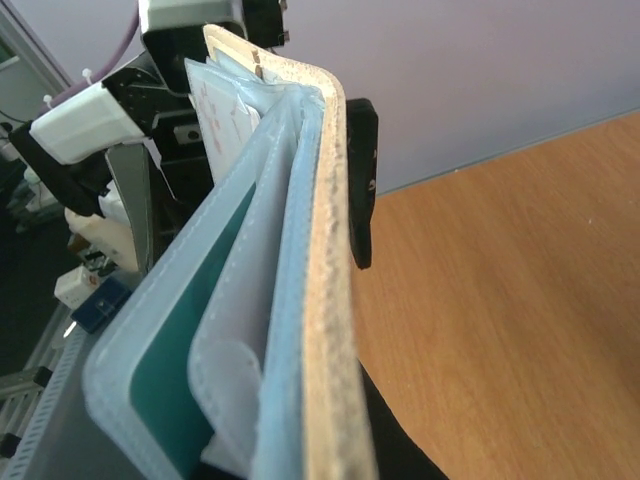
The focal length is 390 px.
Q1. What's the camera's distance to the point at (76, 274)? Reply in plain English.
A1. About 31.3 inches.

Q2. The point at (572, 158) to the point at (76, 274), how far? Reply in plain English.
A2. My estimate is 37.0 inches.

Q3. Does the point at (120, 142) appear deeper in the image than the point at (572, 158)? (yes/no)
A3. No

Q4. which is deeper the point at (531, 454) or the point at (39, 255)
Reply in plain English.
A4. It would be the point at (39, 255).

